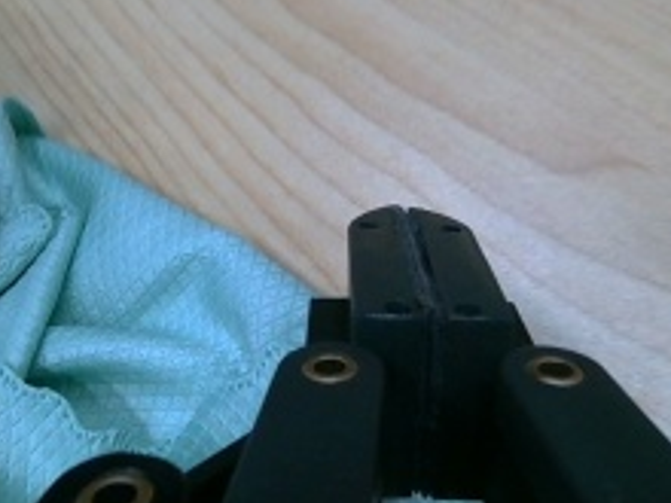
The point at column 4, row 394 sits 4.2 inches from the camera.
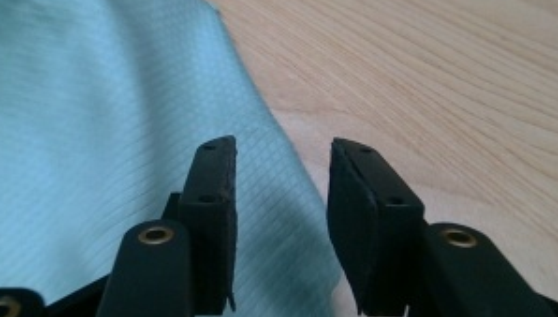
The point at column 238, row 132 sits 5.1 inches from the camera.
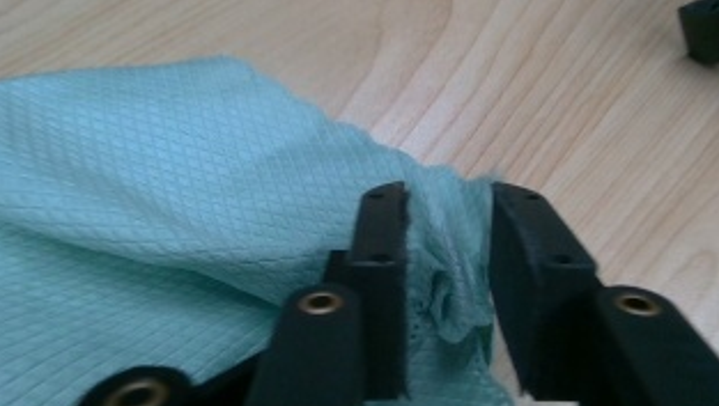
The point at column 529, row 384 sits 3.0 inches from the camera.
